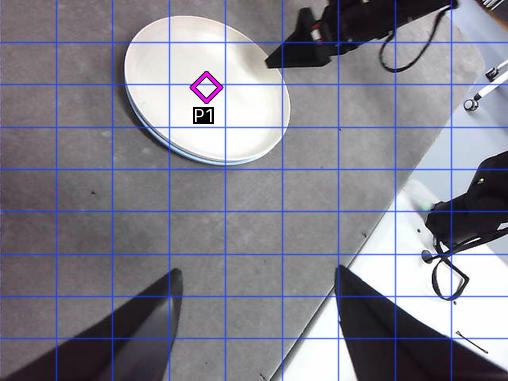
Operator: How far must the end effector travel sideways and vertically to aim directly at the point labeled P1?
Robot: 6.9 centimeters to the left and 3.4 centimeters up, then it's aligned.
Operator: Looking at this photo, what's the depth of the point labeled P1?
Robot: 45.9 centimeters from the camera.
